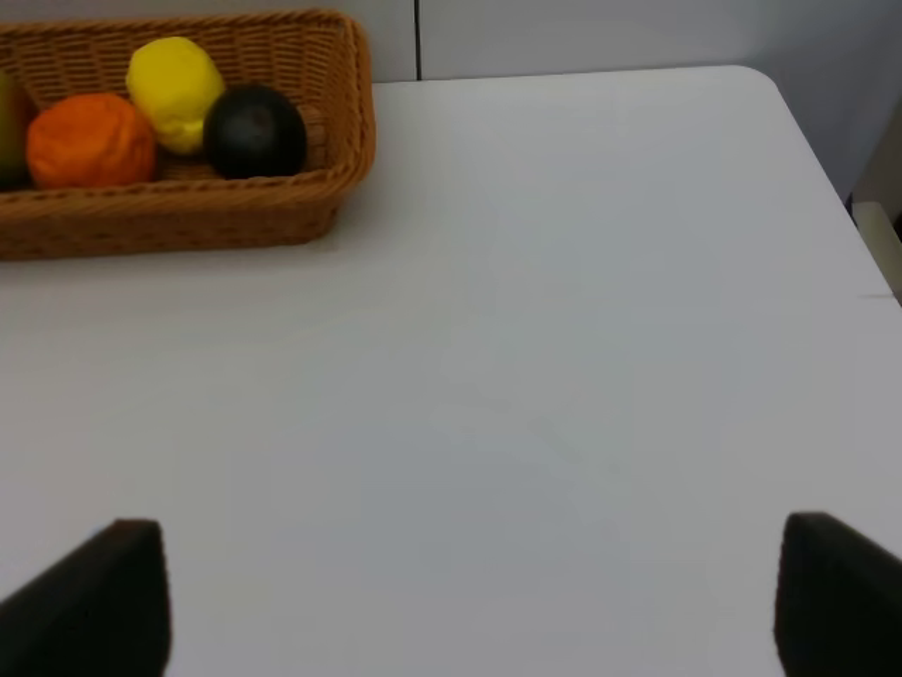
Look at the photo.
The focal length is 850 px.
Q: Could you tell me the width of the lemon, in meters?
A: 0.054 m
